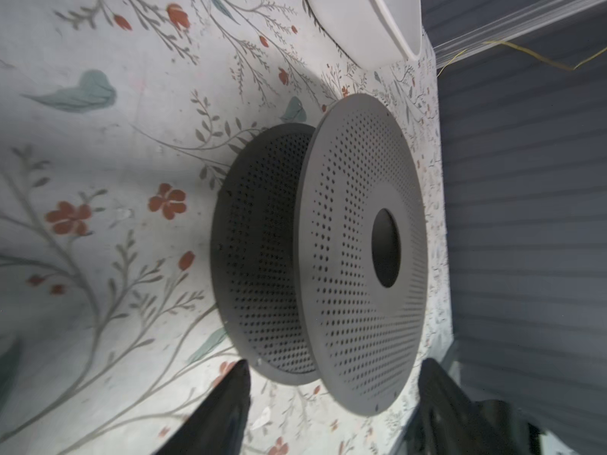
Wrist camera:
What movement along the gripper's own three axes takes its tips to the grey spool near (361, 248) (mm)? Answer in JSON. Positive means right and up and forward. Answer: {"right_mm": 17, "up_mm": 9, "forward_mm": 69}
